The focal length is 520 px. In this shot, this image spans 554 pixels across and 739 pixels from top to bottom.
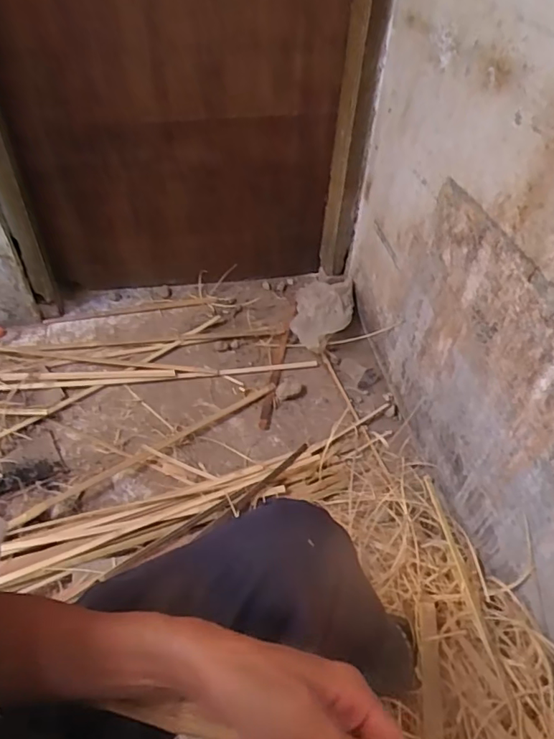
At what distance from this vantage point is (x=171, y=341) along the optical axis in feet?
4.713

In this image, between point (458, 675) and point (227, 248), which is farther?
point (227, 248)

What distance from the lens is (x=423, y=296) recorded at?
1.124 meters

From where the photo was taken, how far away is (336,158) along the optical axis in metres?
1.389

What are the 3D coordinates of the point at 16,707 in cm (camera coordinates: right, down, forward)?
(-19.4, 25.2, 38.8)

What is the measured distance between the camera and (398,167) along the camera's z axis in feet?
4.100

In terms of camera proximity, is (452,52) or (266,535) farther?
(452,52)

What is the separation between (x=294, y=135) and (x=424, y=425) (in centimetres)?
81.7

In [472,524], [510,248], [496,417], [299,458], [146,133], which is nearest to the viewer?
[510,248]

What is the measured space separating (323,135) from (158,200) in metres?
0.474

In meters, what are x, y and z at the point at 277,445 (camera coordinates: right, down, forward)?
(0.001, 0.178, 1.225)

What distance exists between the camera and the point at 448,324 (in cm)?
104.7

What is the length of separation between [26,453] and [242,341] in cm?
60.2

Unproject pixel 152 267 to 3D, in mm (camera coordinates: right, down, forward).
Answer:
(-365, -298, 1528)

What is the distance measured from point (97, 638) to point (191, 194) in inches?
48.70

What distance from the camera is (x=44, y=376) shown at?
1.320 m

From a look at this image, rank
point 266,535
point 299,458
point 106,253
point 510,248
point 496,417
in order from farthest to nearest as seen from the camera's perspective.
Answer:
point 106,253
point 299,458
point 496,417
point 510,248
point 266,535

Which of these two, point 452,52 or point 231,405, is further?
point 231,405

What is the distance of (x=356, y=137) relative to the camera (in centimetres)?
131.2

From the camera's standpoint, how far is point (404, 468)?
3.880ft

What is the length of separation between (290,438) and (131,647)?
2.903ft

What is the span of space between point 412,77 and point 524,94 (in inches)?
16.32

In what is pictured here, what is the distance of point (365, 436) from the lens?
1.239m
